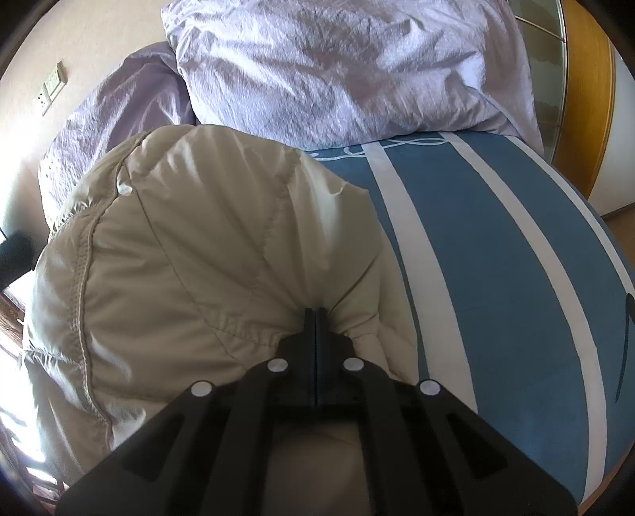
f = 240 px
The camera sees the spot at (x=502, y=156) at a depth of 25.1 centimetres.
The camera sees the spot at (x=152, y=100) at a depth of 29.3 centimetres.
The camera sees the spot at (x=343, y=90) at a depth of 26.0 centimetres.
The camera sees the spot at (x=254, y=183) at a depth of 11.9 centimetres.
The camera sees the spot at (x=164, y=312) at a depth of 9.6 centimetres.
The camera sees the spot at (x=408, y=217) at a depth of 22.1 centimetres.
